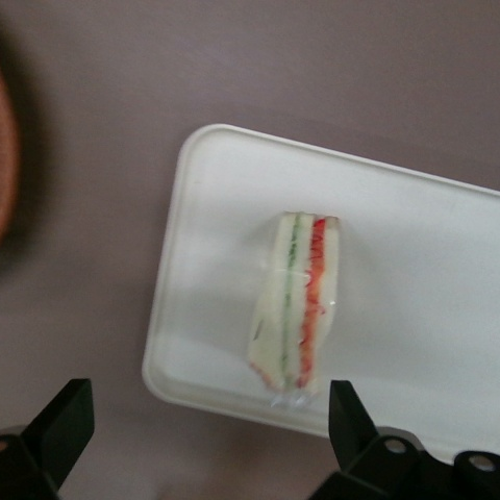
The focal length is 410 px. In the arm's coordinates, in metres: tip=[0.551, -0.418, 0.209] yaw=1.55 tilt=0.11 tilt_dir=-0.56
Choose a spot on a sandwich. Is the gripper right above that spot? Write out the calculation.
Sandwich: pixel (296, 302)
Where the gripper would land: (242, 254)
Gap right in the picture ≈ 0.042 m
Gap up in the picture ≈ -0.018 m
Picture right, in the arm's axes = (cos(yaw), sin(yaw)) = (cos(1.55), sin(1.55)) = (0.021, 1.000)
Picture up, in the arm's axes = (-sin(yaw), cos(yaw)) = (-1.000, 0.021)
Move = gap right × picture right + gap up × picture up = 0.042 × (0.021, 1.000) + (-0.018) × (-1.000, 0.021) = (0.019, 0.042) m
Target = tip + move = (0.551, -0.418) + (0.019, 0.042) = (0.570, -0.376) m
Distance to move = √(0.019² + 0.042²) = 0.046 m
Lined up (within 0.02 m)? 0.046 ≥ 0.02, so no
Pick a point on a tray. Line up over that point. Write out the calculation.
Tray: pixel (450, 259)
Where the gripper would land: (242, 254)
Gap right in the picture ≈ 0.182 m
Gap up in the picture ≈ -0.005 m
Picture right, in the arm's axes = (cos(yaw), sin(yaw)) = (cos(1.55), sin(1.55)) = (0.021, 1.000)
Picture up, in the arm's axes = (-sin(yaw), cos(yaw)) = (-1.000, 0.021)
Move = gap right × picture right + gap up × picture up = 0.182 × (0.021, 1.000) + (-0.005) × (-1.000, 0.021) = (0.009, 0.182) m
Target = tip + move = (0.551, -0.418) + (0.009, 0.182) = (0.560, -0.236) m
Distance to move = √(0.009² + 0.182²) = 0.182 m
Lined up before the move (within 0.02 m)? 0.182 ≥ 0.02, so no
